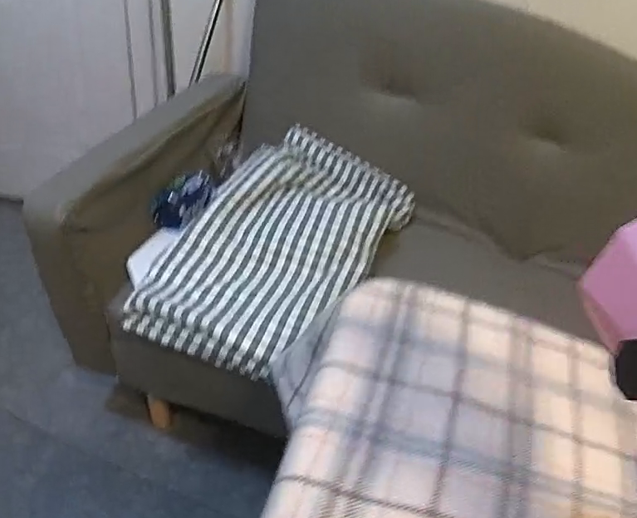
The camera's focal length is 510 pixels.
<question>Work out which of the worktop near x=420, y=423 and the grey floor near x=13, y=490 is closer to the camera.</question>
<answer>the worktop</answer>
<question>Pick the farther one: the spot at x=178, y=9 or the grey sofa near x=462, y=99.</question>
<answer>the spot at x=178, y=9</answer>
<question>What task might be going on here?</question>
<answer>Possibly folding or tidying cloths</answer>
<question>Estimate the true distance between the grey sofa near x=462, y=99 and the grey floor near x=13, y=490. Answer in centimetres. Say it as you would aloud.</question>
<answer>one hundred six centimetres</answer>
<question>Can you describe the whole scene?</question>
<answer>A grey-brown sofa with buttoned cushioning and wooden legs stands on a bluish-grey floor. A green and white striped cloth lies on its seat, next to a dark blue patterned item and something white. In the foreground is a surface covered in plaid fabric, and a pink object with a black part shows at the right edge.</answer>
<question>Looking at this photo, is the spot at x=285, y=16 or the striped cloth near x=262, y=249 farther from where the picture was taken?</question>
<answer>the spot at x=285, y=16</answer>
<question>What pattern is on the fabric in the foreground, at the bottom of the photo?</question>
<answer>It has a plaid pattern of crossing grey-blue and dark lines on a pale pinkish-cream background.</answer>
